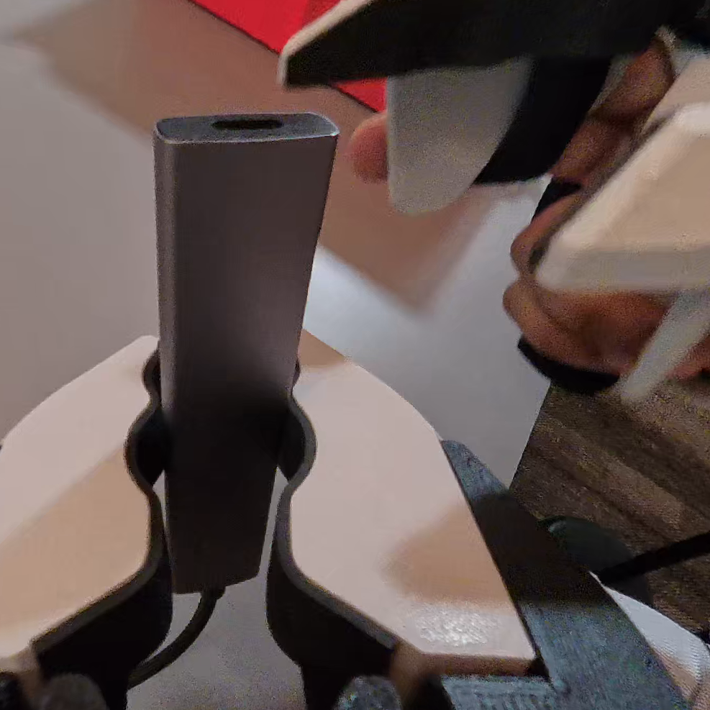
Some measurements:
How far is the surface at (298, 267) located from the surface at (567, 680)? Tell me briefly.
I get 6.0 cm.
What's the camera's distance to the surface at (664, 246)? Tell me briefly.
About 8.0 cm.
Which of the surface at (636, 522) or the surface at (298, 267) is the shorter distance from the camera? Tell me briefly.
Going with the surface at (298, 267).
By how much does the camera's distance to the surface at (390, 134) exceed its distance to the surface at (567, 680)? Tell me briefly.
Roughly 8.2 cm.
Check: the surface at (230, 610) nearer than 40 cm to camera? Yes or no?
yes
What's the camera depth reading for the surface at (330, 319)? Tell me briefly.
Roughly 28.2 cm from the viewpoint.
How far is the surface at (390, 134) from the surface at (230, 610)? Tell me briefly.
approx 15.3 cm
